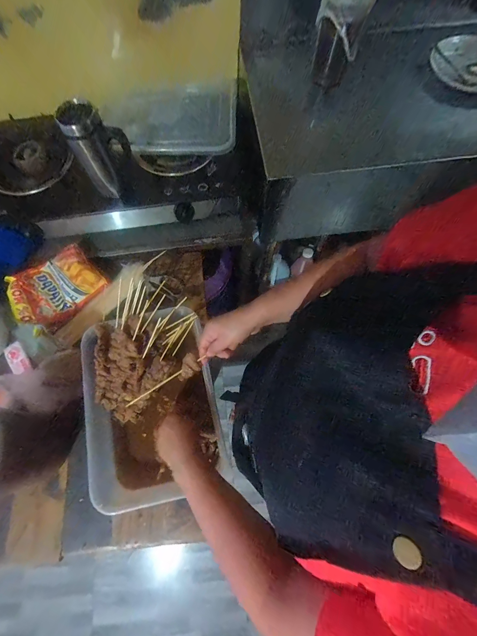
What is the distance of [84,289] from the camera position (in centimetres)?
64.6

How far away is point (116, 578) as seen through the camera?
3.215 ft

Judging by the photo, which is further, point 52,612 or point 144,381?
point 52,612

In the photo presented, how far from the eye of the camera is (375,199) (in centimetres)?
66.9

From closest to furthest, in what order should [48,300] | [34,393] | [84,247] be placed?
[34,393] < [48,300] < [84,247]

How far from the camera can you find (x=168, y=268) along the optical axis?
72.8cm

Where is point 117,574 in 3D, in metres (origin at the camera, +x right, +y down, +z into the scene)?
(-0.476, 1.008, 0.986)

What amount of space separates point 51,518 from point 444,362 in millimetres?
703

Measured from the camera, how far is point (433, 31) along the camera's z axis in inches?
7.89

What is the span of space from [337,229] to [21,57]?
103.4cm

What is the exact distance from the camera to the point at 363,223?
0.759m

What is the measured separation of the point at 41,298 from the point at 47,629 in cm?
131.0

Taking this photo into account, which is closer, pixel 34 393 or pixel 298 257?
pixel 34 393

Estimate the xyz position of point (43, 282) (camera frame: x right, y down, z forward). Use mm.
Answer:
(-509, -91, 674)

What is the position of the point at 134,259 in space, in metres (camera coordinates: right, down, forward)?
(-0.284, -0.156, 0.721)

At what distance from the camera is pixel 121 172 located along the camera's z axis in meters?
0.635

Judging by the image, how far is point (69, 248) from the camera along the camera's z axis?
0.654m

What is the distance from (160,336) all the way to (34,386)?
0.934ft

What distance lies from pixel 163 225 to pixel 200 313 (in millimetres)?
268

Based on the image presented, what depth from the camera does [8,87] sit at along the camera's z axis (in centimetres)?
81.5

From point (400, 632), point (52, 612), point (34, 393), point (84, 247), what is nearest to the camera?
point (400, 632)

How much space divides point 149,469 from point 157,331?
28.2 centimetres

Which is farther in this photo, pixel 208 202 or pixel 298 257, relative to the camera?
pixel 298 257
